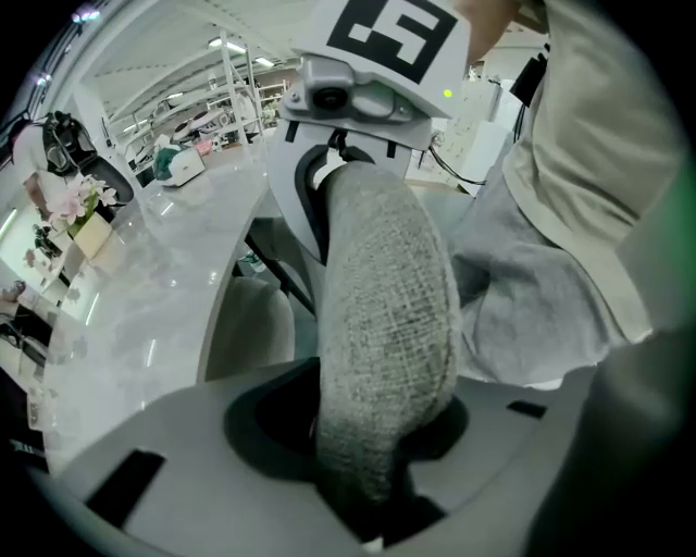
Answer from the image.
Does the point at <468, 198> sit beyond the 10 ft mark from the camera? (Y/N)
N

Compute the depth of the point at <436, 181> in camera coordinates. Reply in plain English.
8.4 ft from the camera.

